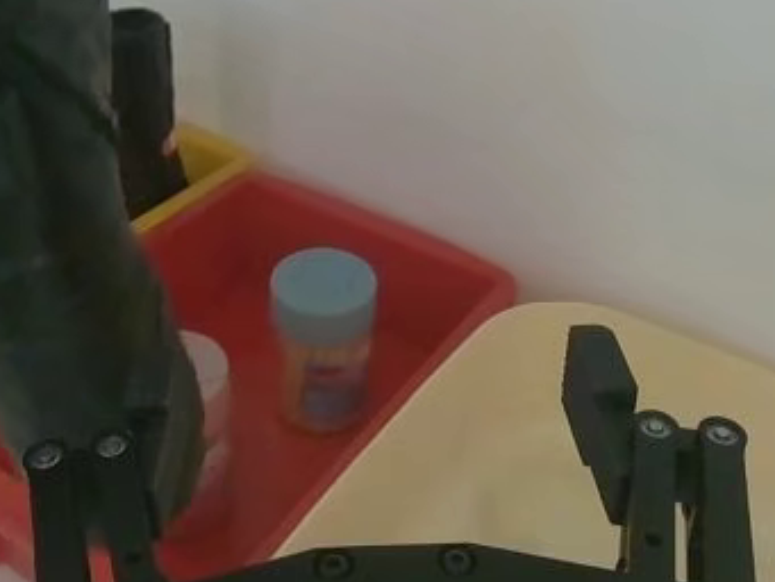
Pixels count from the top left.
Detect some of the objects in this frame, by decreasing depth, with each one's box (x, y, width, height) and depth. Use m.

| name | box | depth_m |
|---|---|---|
| jar with gray lid | [270, 248, 107, 184] | 0.401 |
| white lidded jar | [168, 330, 64, 209] | 0.380 |

